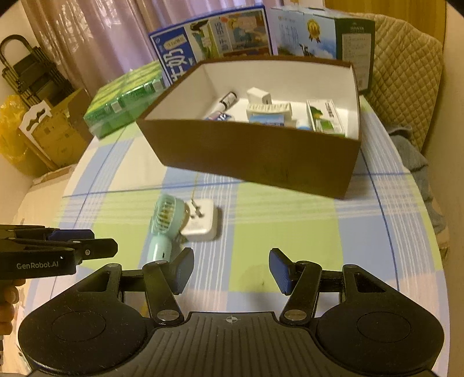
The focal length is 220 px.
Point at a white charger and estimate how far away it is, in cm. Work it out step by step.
Position in the image: (200, 227)
Opposite edges: (198, 199), (198, 241)
Span in pixels = 241 - 199 = 42 px
Physical span ≈ 6.1 cm
Depth = focal length · physical span / span in pixels = 220 · 6.1 / 42 = 32.0 cm
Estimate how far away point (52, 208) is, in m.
0.906
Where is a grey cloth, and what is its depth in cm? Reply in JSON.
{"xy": [413, 160], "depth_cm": 49.7}
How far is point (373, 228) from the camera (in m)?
0.254
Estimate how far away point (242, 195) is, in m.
0.338
